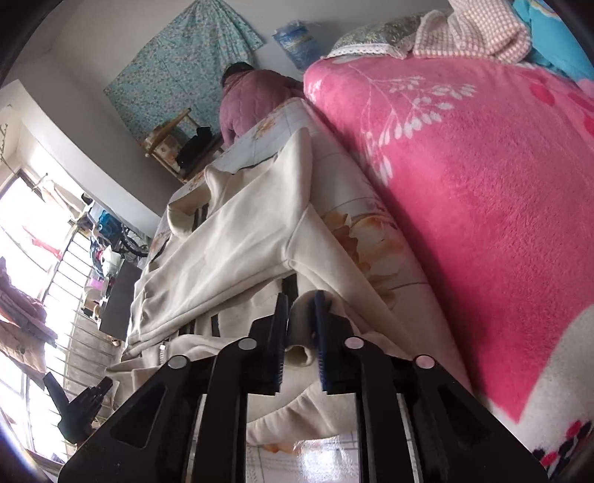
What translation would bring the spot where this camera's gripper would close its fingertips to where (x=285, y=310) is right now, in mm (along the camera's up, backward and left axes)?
(4, 23, 10)

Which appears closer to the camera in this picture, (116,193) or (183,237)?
(183,237)

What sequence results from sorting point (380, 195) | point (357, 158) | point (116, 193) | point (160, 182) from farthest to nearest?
point (160, 182) > point (116, 193) > point (357, 158) > point (380, 195)

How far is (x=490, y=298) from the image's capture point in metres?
0.091

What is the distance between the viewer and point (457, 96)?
163mm

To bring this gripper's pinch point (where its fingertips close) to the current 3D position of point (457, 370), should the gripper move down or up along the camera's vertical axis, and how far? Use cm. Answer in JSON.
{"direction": "down", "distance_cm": 3.5}

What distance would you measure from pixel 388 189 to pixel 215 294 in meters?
0.207

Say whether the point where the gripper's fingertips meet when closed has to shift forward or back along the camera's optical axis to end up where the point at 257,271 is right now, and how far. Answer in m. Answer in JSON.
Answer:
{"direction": "forward", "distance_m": 0.077}

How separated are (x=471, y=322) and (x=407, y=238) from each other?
9.1 centimetres

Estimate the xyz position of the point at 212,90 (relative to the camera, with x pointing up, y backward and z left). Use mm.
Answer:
(1204, -1391, 718)

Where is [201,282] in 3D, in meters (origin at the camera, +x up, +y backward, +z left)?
(-0.050, -0.269, 0.132)

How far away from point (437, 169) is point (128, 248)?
2279mm

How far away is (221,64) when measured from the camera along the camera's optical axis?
4.106ft

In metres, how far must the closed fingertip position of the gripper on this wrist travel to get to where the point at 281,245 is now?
0.081

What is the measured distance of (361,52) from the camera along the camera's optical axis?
374 millimetres

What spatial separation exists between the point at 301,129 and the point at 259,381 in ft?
0.983

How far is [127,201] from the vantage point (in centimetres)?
134.1

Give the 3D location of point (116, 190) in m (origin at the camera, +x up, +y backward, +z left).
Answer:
(0.399, -1.250, 1.403)

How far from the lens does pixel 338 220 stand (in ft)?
0.640

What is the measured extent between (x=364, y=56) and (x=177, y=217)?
0.544 metres

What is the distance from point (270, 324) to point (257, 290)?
122 mm

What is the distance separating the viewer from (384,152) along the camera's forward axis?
20.9cm

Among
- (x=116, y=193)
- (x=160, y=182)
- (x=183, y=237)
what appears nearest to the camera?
(x=183, y=237)

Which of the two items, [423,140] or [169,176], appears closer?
[423,140]

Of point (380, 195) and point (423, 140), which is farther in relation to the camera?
point (380, 195)

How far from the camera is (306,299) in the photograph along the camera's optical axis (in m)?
0.121

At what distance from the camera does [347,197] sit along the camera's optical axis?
0.208 meters
